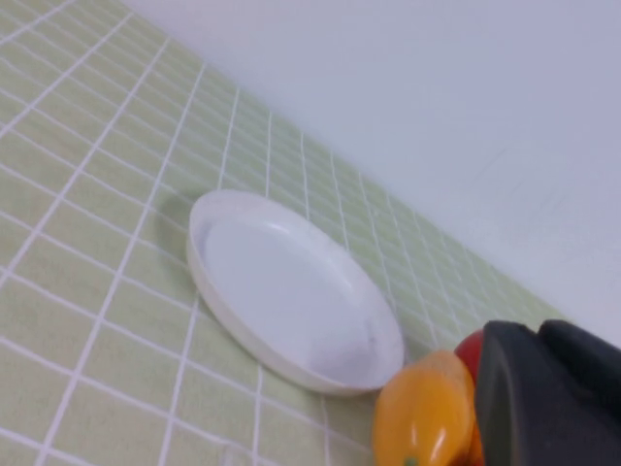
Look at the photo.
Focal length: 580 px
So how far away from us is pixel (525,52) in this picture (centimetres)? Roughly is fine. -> about 74 cm
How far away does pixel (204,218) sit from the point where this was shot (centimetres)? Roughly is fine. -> about 42 cm
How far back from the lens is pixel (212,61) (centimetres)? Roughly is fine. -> about 76 cm
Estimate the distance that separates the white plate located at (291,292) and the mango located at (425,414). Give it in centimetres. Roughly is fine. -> about 15 cm
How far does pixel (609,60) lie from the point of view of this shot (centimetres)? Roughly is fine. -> about 74 cm
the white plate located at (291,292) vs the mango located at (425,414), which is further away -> the white plate
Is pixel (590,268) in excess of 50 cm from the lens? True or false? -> true
